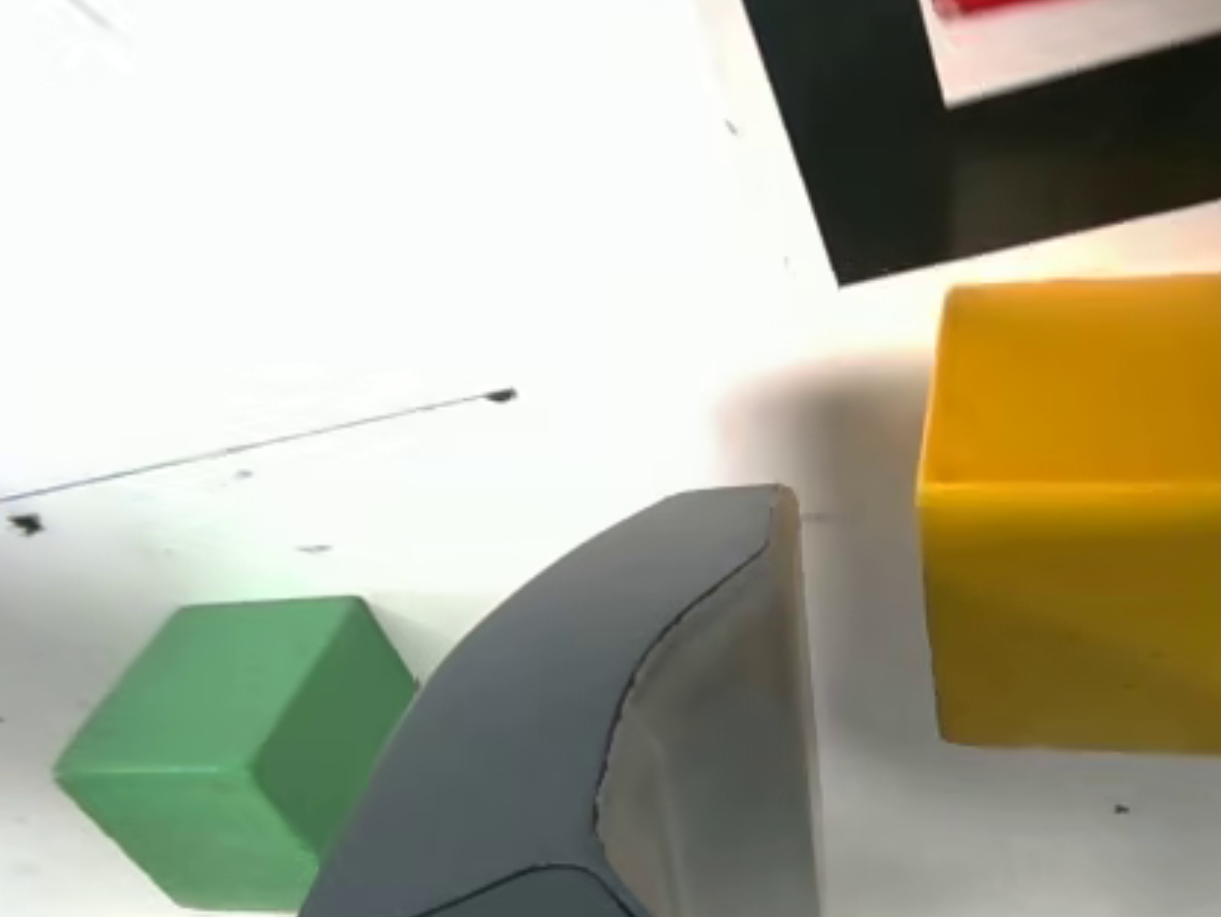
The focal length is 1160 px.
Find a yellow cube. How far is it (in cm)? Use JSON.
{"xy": [1128, 514], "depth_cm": 10.8}
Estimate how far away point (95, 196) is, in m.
0.154
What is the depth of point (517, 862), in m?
0.076
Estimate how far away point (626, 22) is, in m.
0.126
